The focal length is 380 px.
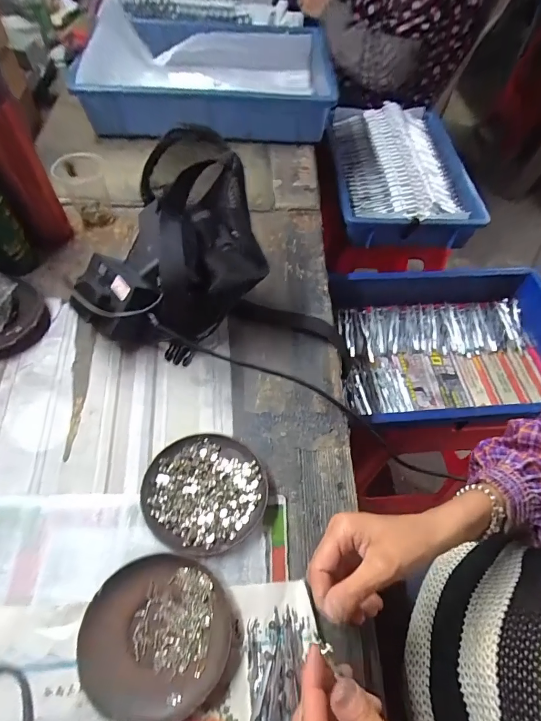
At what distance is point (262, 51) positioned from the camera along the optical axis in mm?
775

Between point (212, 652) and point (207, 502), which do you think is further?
point (207, 502)

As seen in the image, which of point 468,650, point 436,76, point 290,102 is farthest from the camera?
point 436,76

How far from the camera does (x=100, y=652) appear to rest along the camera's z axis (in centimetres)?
27.1

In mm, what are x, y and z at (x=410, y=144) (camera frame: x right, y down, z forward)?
(309, -465, 890)

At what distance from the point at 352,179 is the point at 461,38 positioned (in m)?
0.57

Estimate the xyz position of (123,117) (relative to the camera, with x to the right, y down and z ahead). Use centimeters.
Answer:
(-23.9, -38.8, 67.1)

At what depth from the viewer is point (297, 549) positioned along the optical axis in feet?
1.09

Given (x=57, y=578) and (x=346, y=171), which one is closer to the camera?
(x=57, y=578)

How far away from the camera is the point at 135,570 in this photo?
0.31 metres

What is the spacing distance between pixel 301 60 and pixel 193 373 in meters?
0.77

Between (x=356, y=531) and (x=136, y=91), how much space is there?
2.240ft

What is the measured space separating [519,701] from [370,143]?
0.98 meters

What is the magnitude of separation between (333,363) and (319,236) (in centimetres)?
23.1

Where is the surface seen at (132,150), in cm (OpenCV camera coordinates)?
(-23.1, -34.4, 68.4)

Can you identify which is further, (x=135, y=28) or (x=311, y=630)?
(x=135, y=28)

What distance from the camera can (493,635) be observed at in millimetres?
293

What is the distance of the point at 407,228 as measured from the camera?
0.79 m

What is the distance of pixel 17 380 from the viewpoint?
0.43 metres

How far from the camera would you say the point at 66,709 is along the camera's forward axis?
0.862 ft

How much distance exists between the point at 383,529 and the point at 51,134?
0.88 m

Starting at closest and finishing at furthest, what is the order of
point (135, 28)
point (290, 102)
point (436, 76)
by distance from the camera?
point (290, 102) < point (135, 28) < point (436, 76)

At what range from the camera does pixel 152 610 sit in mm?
299
